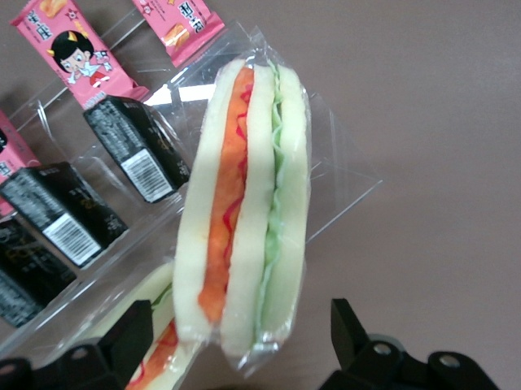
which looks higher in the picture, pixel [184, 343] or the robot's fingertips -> The robot's fingertips
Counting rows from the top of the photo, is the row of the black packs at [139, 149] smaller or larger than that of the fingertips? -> Smaller
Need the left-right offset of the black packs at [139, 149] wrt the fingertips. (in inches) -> Left 2.8 inches
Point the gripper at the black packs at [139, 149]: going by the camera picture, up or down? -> Up
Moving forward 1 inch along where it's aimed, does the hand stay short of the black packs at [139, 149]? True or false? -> True
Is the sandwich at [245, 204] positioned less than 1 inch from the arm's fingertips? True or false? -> False
